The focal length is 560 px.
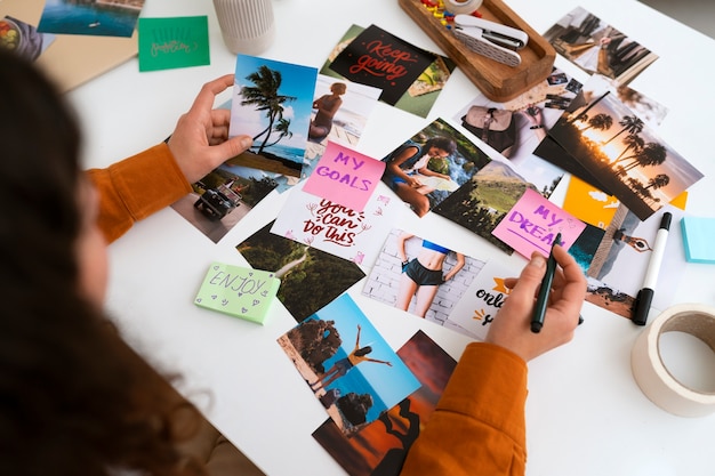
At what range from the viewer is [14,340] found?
370 mm

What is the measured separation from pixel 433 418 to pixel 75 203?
1.52ft

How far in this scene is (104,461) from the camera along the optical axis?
0.48 metres

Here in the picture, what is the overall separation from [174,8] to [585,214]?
0.82 m

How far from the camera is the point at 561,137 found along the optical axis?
34.8 inches

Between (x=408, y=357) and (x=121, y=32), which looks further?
(x=121, y=32)

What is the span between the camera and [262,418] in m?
0.69

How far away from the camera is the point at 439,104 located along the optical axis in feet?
3.05

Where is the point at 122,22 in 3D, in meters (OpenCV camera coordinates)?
(-0.43, -0.39, 1.02)

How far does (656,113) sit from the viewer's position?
908 millimetres

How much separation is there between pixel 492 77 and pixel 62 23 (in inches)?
30.4

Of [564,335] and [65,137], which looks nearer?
[65,137]

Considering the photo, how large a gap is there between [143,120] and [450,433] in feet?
2.24

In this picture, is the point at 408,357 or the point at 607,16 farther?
the point at 607,16

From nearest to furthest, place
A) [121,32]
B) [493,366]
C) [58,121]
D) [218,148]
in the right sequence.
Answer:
[58,121] → [493,366] → [218,148] → [121,32]

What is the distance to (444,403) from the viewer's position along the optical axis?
67 centimetres

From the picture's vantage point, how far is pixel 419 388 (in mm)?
710

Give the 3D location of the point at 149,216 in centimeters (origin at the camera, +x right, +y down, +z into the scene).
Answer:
(-31, -3, 83)

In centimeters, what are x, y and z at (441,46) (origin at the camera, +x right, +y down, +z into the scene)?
(15, -34, 99)

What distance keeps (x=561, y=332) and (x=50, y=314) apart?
571mm

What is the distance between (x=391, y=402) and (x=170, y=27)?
77 centimetres

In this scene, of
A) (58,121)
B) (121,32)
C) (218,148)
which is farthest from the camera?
(121,32)

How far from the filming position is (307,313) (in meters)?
0.76
